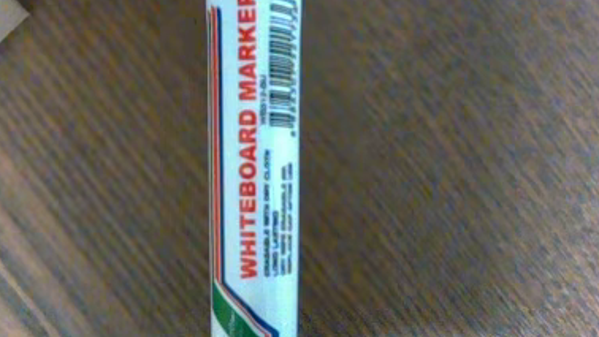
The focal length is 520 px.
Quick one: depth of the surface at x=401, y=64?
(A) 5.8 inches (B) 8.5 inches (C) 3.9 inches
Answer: (C) 3.9 inches
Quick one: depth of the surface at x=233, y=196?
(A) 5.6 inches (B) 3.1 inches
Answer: (B) 3.1 inches
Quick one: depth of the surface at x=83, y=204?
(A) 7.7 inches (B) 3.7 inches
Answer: (B) 3.7 inches
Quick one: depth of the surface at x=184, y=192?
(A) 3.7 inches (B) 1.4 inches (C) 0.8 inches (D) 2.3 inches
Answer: (A) 3.7 inches
